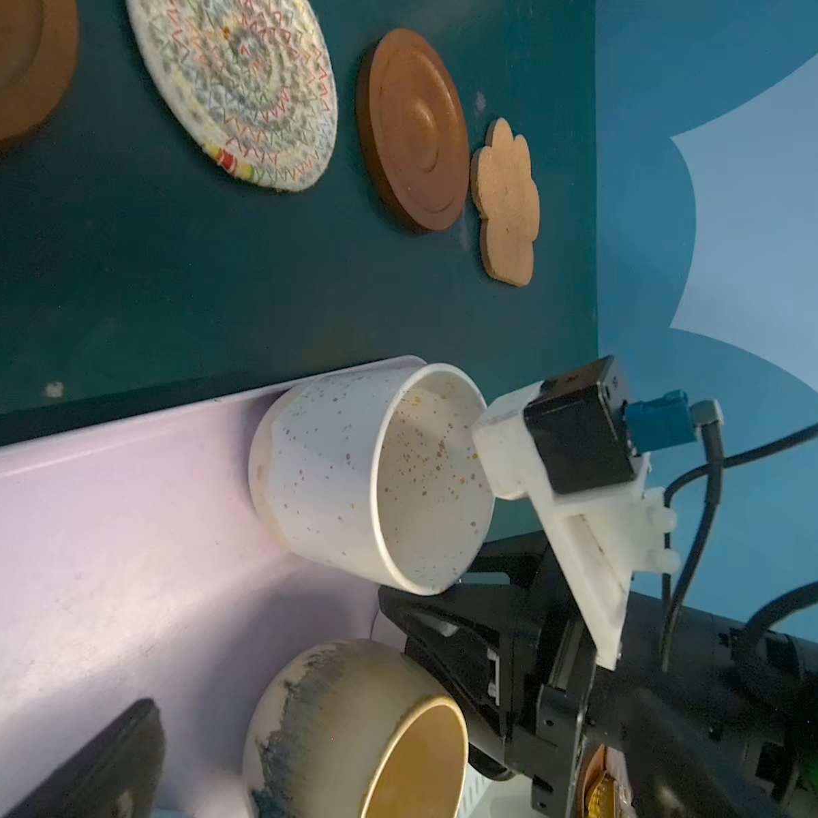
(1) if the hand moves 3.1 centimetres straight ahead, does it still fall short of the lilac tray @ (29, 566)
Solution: yes
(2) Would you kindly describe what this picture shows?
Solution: A black robot gripper is beside two ceramic cups in a pale pinkish tray, next to a dark green surface with several coasters on it.
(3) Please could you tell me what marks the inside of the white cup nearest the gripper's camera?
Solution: Brown speckles
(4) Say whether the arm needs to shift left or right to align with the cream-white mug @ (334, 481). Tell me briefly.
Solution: I'd say left.
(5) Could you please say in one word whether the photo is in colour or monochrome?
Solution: Colour
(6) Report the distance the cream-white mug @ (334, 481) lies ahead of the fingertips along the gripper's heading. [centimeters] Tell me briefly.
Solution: It's 9.3 centimetres.
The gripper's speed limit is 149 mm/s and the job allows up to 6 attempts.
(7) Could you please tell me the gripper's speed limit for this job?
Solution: The gripper's speed limit is 149 mm/s.
